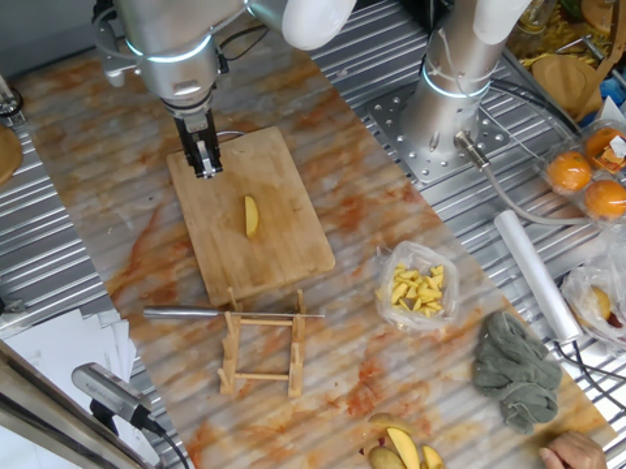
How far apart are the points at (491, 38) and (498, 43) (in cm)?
3.1
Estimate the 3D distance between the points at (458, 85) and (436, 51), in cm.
7.2
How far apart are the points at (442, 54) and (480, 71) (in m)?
0.07
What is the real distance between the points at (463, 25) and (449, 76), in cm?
10.9
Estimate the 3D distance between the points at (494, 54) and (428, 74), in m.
0.13
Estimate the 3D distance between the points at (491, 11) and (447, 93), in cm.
20.5
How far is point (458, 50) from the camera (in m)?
1.00
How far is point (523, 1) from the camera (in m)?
0.92
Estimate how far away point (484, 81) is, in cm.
106.5
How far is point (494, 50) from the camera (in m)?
1.00
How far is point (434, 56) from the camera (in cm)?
104.8
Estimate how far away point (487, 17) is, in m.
0.91
